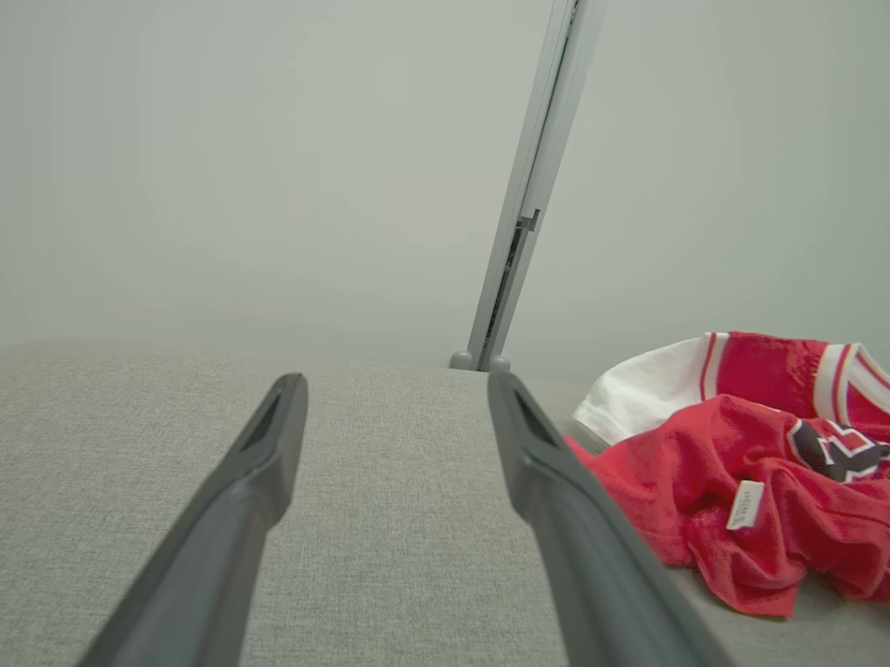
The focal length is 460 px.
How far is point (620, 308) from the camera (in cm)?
80.3
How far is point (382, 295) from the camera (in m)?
0.75
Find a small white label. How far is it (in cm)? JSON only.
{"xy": [743, 512], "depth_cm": 23.7}
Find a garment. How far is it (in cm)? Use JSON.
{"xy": [731, 409], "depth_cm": 27.7}
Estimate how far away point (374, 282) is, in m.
0.74
